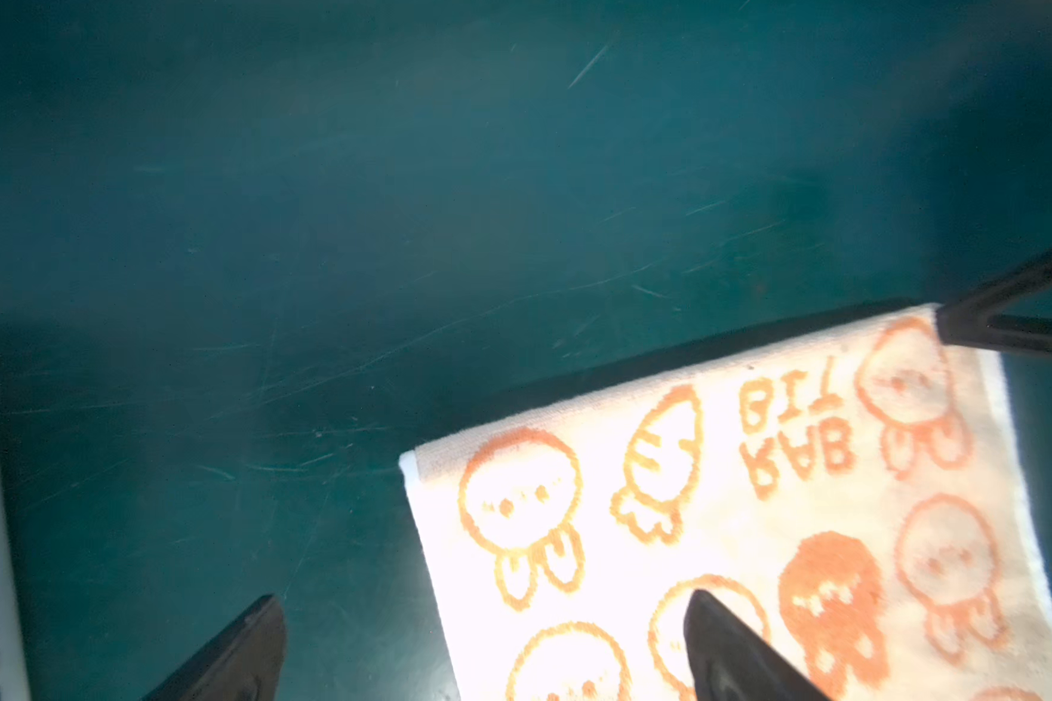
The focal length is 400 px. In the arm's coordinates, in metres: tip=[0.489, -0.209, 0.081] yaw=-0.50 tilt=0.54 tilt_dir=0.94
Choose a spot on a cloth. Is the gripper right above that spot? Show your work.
Cloth: pixel (802, 478)
Where the gripper would land: (468, 507)
Gap right in the picture ≈ 0.144 m
Gap up in the picture ≈ 0.007 m
Picture right, in the arm's axes = (cos(yaw), sin(yaw)) = (cos(-0.50), sin(-0.50)) = (0.878, -0.479)
Picture up, in the arm's axes = (-sin(yaw), cos(yaw)) = (0.479, 0.878)
Move = gap right × picture right + gap up × picture up = 0.144 × (0.878, -0.479) + 0.007 × (0.479, 0.878) = (0.130, -0.063) m
Target = tip + move = (0.489, -0.209) + (0.130, -0.063) = (0.619, -0.272) m
Distance to move = √(0.130² + (-0.063)²) = 0.144 m
Lined up (within 0.02 m)? 0.144 ≥ 0.02, so no
